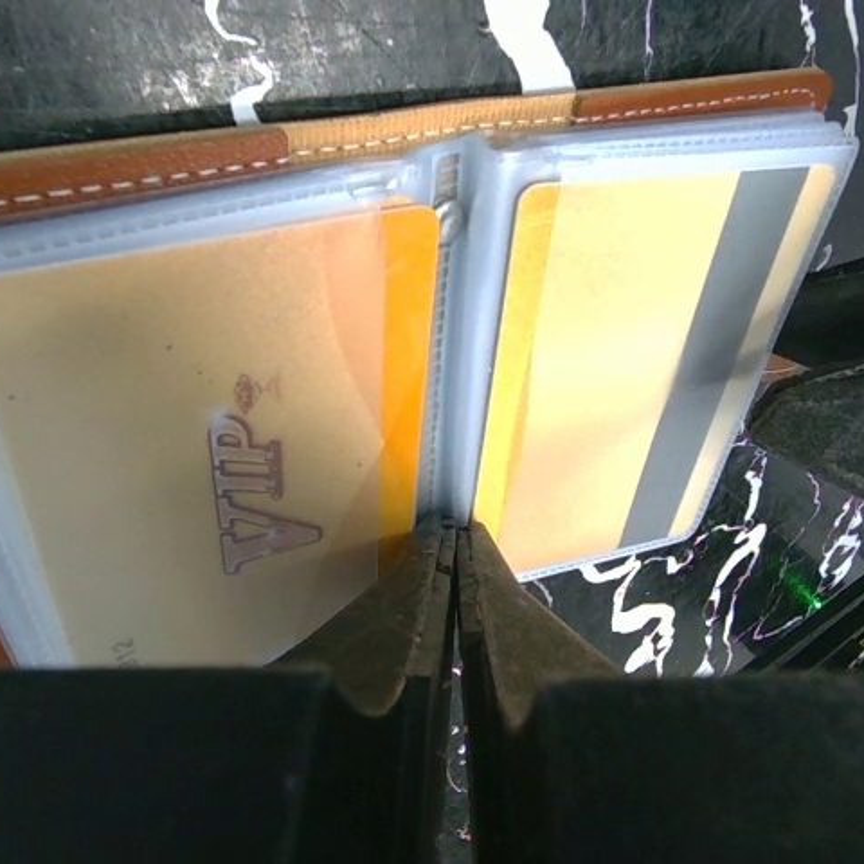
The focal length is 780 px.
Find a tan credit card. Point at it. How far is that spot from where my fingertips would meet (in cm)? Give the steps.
Where the fingertips would meet: at (452, 532), depth ≈ 14.9 cm
Tan credit card: at (200, 369), depth ≈ 9.1 cm
Ahead = object depth - fingertip depth = 9.1 - 14.9 = -5.8 cm
Right of the fingertips ≈ -2.9 cm
Down from the fingertips ≈ -2.6 cm
Total distance = sqrt(ahead^2 + right^2 + down^2) = sqrt((-5.8)^2 + (-2.9)^2 + (-2.6)^2) = 7.0 cm
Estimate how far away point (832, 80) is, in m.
0.143
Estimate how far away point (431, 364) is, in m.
0.111
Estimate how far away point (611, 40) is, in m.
0.111
